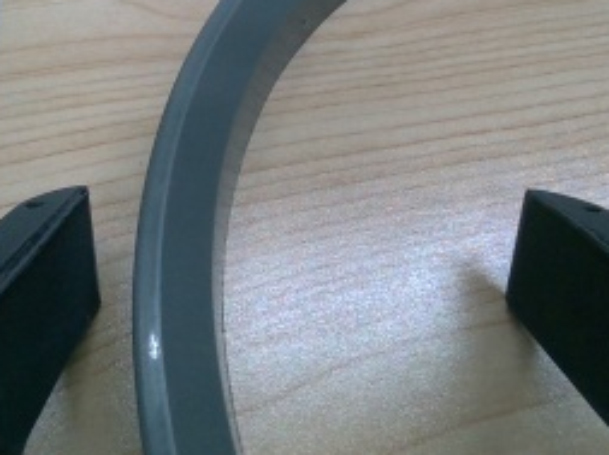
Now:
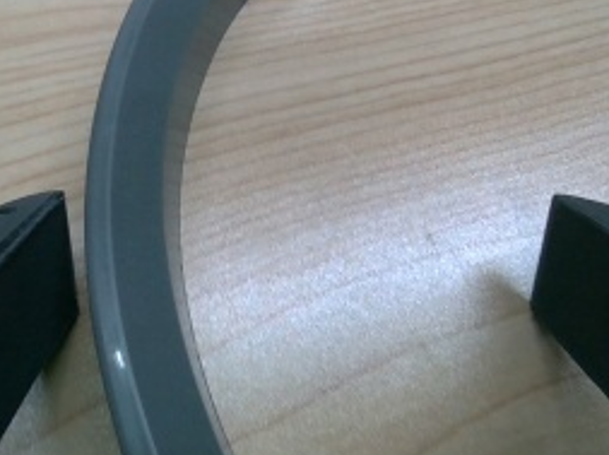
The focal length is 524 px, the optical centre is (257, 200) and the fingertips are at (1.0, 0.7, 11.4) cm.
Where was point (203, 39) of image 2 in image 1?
[268, 66]
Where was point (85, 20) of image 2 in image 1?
[142, 49]
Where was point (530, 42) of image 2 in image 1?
[597, 101]
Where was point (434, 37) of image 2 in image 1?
[497, 90]
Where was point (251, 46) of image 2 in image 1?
[309, 87]
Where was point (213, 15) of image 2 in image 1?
[282, 41]
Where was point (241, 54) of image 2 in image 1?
[299, 94]
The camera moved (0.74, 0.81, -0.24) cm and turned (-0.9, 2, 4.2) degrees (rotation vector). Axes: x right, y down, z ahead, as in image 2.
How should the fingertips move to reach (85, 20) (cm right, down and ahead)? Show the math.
In image 1: (142, 49)
Lens distortion: small
Corrected for the turn = (142, 49) rotated by (0.9, -2, -4.2) degrees = (111, 48)
Parallax in y = 48 − 20 = 28 px
Pixels from centre = 48 − 200 = -152 px
Depth = (focal length × move down − pixels from centre × move ahead) / parallax = (524 × 0.81 − (-152) × (-0.24)) / 28 = (424.44 − 36.48) / 28 = 387.96 / 28 = 13.9 cm
Right of the camera = (x − centre x) × depth / focal length = (85 − 257) × 13.9 / 524 = -4.6 cm
Down from the camera = (y − centre y) × depth / focal length = (20 − 200) × 13.9 / 524 = -4.8 cm
From the fingertips = (right, down, depth) − fingertips = (-4.6, -4.8, 13.9) − (1.0, 0.7, 11.4) = (-5.6, -5.5, 2.5) cm
Is that point where the fingertips would close? no
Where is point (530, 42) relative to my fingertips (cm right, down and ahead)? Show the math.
In image 1: (597, 101)
Lens distortion: small
Corrected for the turn = (597, 101) rotated by (0.9, -2, -4.2) degrees = (564, 71)
Parallax in x = 564 − 530 = 34 px
Pixels from centre = 564 − 257 = 307 px
Depth = (focal length × move right − pixels from centre × move ahead) / parallax = (524 × 0.74 − 307 × (-0.24)) / 34 = (387.76 − (-73.68)) / 34 = 461.44 / 34 = 13.6 cm
Right of the camera = (x − centre x) × depth / focal length = (530 − 257) × 13.6 / 524 = 7.1 cm
Down from the camera = (y − centre y) × depth / focal length = (42 − 200) × 13.6 / 524 = -4.1 cm
From the fingertips = (right, down, depth) − fingertips = (7.1, -4.1, 13.6) − (1.0, 0.7, 11.4) = (6.1, -4.8, 2.2) cm
Is that point where the fingertips would close? no
